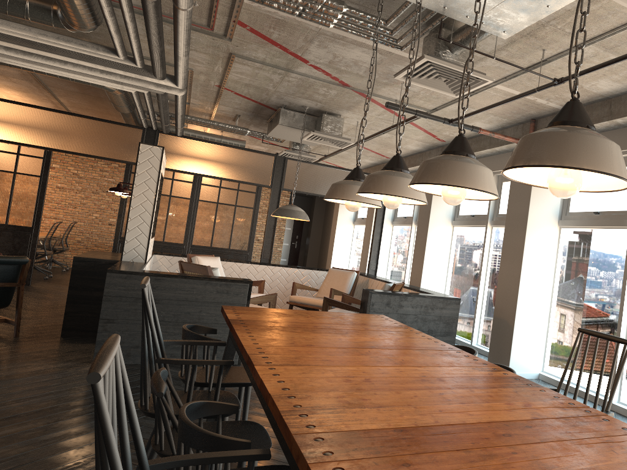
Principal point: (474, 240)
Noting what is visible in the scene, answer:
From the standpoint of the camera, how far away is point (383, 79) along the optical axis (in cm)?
546

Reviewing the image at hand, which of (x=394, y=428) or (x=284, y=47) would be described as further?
(x=284, y=47)

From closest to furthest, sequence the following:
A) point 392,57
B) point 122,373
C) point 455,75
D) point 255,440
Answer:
point 122,373, point 255,440, point 455,75, point 392,57

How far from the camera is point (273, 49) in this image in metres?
4.97

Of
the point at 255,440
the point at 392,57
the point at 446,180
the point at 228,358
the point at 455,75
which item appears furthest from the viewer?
the point at 392,57

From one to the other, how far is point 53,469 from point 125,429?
79.7 inches

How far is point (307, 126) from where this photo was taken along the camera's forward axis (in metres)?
7.35

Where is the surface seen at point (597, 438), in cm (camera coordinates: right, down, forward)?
(39, 63, 163)

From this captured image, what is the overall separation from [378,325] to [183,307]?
96.3 inches

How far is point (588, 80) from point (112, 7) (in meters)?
3.80

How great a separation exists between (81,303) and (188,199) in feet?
14.4

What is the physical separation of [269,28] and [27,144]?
17.8 feet

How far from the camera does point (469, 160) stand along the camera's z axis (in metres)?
1.91

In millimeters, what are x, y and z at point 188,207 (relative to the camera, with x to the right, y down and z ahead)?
(-5233, -591, 9291)

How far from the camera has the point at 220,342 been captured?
266cm

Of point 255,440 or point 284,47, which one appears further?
point 284,47

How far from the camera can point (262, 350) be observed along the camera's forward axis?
2.24 metres

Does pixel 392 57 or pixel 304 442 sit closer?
pixel 304 442

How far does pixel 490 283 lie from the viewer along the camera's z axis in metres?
7.44

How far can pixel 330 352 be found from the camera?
2380mm

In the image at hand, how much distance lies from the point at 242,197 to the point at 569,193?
9601 mm

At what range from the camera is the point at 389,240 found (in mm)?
11026

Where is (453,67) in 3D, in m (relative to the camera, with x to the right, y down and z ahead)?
(-0.17, -1.30, 3.81)
